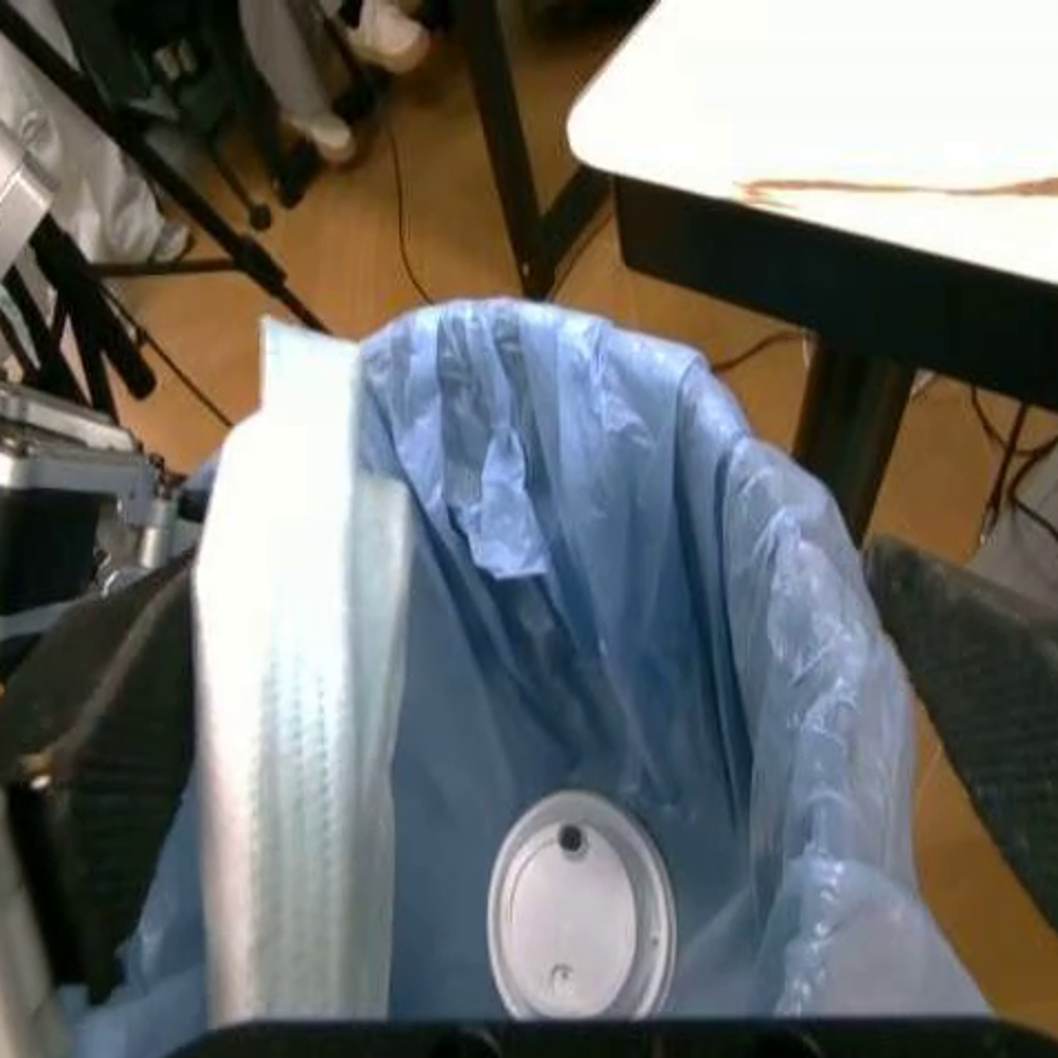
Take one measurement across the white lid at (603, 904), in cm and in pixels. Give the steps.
True size ~ 8.2 cm
Edges: (489, 904), (673, 904)
Size in the image = 673 - 489 = 184 px
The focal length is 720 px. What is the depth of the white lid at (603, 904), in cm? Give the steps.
Depth = focal length * true size / size in the image = 720 * 8.2 / 184 = 32.1 cm
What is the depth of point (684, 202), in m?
0.256
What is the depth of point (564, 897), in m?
0.321
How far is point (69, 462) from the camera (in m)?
0.186
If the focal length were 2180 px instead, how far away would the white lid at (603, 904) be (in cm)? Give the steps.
Depth = focal length * true size / size in the image = 2180 * 8.2 / 184 = 97.2 cm
